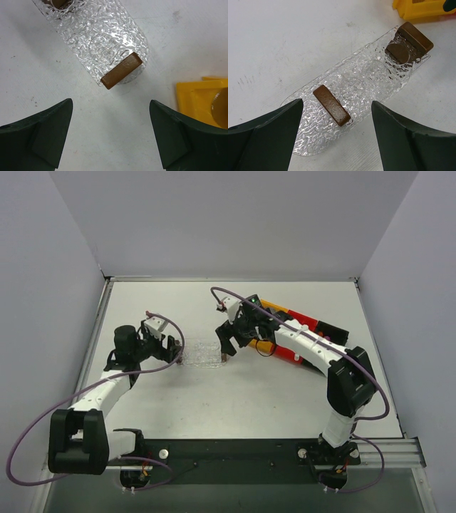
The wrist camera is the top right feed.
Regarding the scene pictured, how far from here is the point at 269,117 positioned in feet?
0.31

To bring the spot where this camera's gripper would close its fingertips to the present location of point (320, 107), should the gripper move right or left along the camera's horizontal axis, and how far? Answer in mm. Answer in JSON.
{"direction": "left", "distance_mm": 33}

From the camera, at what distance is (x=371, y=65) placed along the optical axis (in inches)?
11.08

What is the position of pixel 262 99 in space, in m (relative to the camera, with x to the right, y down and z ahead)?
(-0.146, 0.024, 0.258)

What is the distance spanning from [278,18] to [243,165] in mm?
326

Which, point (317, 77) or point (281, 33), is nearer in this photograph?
point (317, 77)

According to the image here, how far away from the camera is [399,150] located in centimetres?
7.7

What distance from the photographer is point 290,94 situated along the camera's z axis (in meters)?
0.26

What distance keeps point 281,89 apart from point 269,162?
0.20 m

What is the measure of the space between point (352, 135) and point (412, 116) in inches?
4.66

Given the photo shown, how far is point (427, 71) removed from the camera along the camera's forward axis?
290mm

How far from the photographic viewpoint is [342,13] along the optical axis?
324 millimetres

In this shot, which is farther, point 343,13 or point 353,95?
point 343,13

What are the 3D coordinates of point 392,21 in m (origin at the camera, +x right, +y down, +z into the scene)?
(0.119, -0.152, 0.323)

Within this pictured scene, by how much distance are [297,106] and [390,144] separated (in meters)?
0.09

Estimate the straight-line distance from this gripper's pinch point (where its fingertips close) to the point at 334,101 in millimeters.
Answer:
31

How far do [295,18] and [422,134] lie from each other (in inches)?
13.36

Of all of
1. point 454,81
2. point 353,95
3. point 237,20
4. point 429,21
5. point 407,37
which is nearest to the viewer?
point 407,37

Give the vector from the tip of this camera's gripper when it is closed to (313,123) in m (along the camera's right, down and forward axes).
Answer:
(-0.044, 0.048, 0.099)

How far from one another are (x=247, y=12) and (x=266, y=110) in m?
0.23

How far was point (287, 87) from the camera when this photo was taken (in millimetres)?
267

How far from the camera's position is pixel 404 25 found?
220 mm

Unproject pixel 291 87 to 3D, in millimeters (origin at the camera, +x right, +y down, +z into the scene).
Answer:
(-95, 1, 267)

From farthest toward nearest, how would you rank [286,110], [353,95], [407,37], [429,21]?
[429,21] → [353,95] → [407,37] → [286,110]

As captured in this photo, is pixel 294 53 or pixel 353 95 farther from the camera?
pixel 294 53

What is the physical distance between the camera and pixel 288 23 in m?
0.31

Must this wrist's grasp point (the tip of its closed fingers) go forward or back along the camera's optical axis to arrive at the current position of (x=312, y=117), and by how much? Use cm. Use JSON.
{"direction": "forward", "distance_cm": 10.2}
